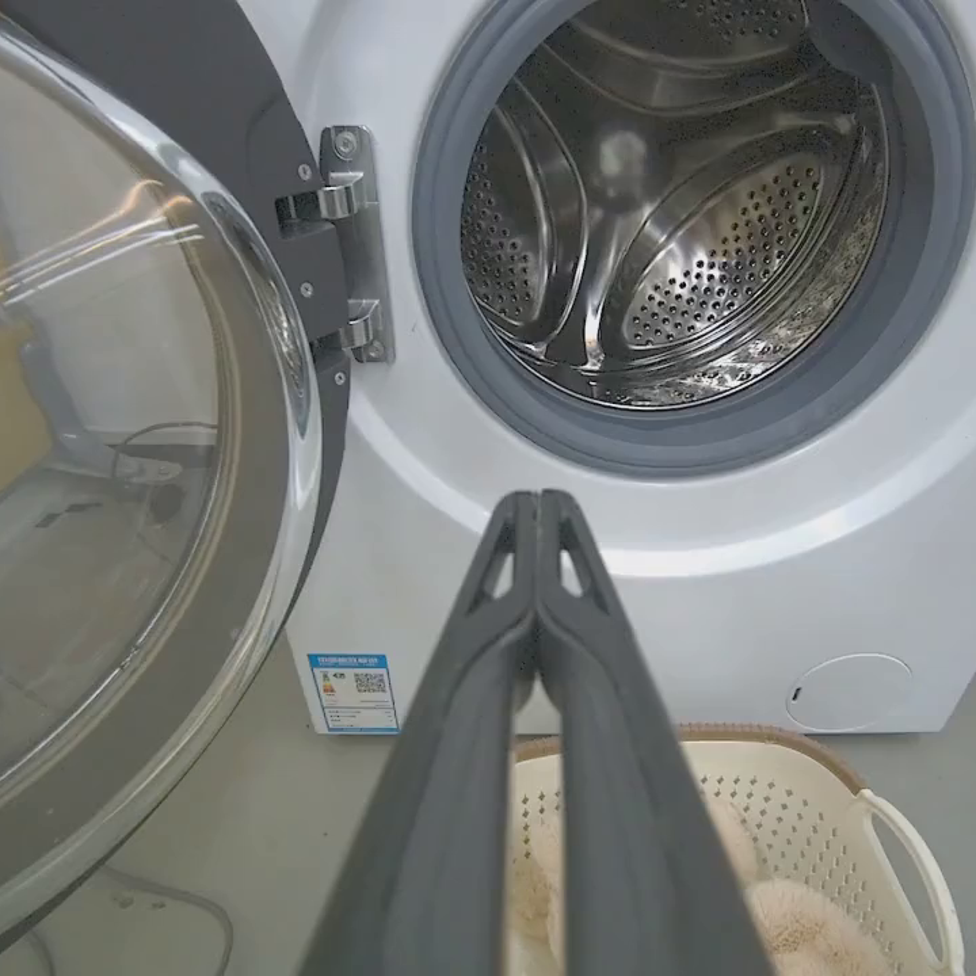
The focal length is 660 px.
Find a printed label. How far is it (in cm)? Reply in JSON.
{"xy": [350, 675], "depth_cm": 58.0}
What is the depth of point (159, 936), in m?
0.508
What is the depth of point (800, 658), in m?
0.570
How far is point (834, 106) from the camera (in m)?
0.603
